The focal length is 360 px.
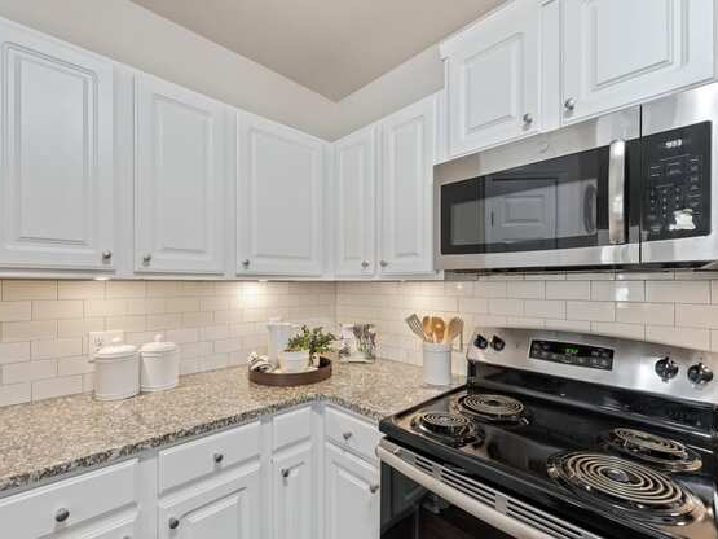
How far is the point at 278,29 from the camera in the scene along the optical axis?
6.01 feet

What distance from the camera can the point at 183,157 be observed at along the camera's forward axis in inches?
59.5

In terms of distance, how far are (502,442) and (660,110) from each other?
1014mm

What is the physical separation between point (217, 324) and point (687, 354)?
1969mm

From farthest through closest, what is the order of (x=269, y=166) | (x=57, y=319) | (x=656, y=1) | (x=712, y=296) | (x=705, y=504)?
(x=269, y=166)
(x=57, y=319)
(x=712, y=296)
(x=656, y=1)
(x=705, y=504)

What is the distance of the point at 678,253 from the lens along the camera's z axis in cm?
94

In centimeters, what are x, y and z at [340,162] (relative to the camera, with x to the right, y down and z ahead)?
(-11, -61, 206)

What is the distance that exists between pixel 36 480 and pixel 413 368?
61.8 inches

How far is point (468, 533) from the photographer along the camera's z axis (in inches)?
37.9

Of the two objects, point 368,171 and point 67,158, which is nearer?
point 67,158

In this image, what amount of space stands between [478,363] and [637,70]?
3.85 feet

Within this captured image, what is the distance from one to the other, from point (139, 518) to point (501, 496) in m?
1.10

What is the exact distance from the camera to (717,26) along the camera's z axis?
930 mm

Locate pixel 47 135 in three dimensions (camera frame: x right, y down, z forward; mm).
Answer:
(-1048, -450, 1177)

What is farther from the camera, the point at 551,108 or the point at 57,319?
the point at 57,319

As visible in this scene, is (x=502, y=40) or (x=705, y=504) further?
(x=502, y=40)

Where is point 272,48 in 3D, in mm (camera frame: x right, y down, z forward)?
(-484, -1229, 1991)

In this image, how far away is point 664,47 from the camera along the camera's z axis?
100 centimetres

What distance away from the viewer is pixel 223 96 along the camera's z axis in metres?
2.01

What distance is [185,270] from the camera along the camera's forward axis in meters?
1.51

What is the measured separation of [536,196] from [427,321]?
0.81 metres

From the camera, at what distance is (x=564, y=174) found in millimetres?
1145

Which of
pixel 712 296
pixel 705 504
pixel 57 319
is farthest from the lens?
pixel 57 319
